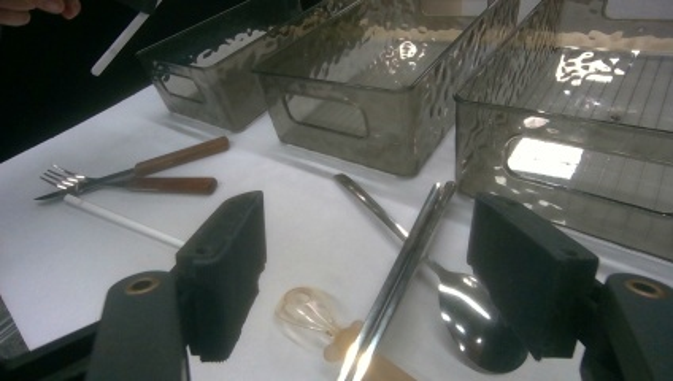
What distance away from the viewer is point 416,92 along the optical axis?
22.6 cm

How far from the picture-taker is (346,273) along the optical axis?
0.717 ft

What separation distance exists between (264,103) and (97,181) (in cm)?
18.9

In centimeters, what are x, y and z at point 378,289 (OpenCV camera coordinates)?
(2.5, 5.9, 20.6)

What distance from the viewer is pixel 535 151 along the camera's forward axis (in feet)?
0.76

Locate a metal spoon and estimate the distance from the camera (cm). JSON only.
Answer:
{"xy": [459, 305], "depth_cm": 18.2}

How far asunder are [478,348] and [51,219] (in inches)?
14.86

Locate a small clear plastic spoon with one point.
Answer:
[308, 310]

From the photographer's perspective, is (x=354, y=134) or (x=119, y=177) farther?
(x=119, y=177)

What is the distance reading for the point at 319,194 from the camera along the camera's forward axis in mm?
278

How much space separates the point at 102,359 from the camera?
47mm

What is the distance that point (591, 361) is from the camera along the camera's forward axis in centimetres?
6.4

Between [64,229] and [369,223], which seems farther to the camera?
[64,229]

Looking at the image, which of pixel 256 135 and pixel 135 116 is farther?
pixel 135 116

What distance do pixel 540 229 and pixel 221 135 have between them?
1.163ft

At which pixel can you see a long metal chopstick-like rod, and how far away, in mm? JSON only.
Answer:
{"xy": [402, 270], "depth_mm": 193}

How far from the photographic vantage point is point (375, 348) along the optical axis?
16.8cm

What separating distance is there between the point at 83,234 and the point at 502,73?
369 millimetres

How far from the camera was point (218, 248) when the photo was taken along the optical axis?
0.07 meters

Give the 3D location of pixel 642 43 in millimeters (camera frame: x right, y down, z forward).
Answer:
(294, -142, 330)
